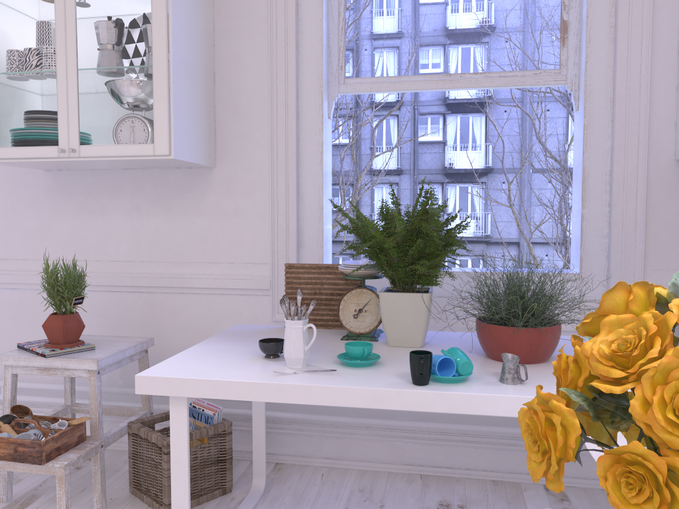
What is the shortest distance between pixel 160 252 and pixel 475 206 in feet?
12.0

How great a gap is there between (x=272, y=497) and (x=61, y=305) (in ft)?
3.39

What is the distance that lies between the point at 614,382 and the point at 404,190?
528 centimetres

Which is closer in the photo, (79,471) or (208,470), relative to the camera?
(208,470)

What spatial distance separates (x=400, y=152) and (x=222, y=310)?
11.6 ft

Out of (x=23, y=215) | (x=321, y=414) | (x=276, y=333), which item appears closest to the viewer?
(x=276, y=333)

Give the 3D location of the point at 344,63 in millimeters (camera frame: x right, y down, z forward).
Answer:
(21, -816, 2517)

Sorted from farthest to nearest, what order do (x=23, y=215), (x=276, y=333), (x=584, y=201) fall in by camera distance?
(x=23, y=215), (x=584, y=201), (x=276, y=333)

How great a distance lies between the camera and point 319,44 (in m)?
2.42

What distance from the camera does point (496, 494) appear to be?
2172 mm

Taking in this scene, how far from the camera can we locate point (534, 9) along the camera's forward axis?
7.76 feet

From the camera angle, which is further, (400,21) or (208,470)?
(400,21)

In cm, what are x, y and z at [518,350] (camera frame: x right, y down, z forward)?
(49, 26, 160)

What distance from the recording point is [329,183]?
8.45 ft

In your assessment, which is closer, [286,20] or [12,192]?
[286,20]

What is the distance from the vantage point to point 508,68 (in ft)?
7.87

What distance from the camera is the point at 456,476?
2.31 m

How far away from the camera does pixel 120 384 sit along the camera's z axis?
8.69 ft

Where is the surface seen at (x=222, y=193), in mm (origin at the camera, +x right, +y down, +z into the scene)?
(-498, -258, 2502)

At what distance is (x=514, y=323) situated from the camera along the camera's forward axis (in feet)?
5.20

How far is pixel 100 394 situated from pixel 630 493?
1.98 m

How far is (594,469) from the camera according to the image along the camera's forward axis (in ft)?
7.44

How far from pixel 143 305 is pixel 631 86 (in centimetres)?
217
